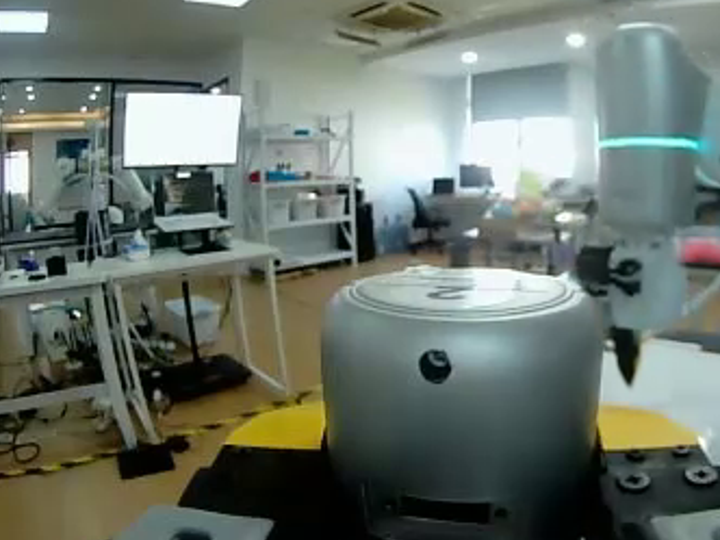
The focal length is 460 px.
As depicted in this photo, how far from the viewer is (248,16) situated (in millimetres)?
3887

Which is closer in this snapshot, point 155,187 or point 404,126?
point 155,187

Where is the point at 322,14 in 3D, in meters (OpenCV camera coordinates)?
(-0.474, -2.409, 3.935)

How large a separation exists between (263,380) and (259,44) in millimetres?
3830

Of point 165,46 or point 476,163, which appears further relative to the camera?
point 476,163

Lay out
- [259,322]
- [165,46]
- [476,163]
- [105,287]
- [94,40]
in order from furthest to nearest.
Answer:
[476,163], [165,46], [94,40], [259,322], [105,287]

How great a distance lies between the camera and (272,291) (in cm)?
206.6

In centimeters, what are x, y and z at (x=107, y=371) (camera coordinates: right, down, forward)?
(-104.2, 43.2, 163.7)

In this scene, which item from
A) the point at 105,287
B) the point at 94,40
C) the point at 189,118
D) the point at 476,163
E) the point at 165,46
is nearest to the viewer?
the point at 105,287

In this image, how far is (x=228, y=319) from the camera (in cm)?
345.8

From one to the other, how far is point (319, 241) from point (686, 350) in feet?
16.000

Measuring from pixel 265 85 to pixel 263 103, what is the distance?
8.00 inches

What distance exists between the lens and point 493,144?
5.505 m

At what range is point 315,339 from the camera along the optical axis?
120.85 inches

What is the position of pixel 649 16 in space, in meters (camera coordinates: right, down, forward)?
(2.500, -2.261, 3.032)

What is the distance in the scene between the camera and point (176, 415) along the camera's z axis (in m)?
2.042

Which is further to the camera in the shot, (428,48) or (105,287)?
(428,48)

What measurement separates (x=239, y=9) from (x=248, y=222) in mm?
2193

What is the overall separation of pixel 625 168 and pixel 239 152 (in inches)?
189.47

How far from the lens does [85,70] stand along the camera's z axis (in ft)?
15.015

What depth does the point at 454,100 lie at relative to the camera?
19.879 feet

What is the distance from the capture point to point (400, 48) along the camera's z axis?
4.915 meters

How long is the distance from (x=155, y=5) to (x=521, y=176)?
11.531ft
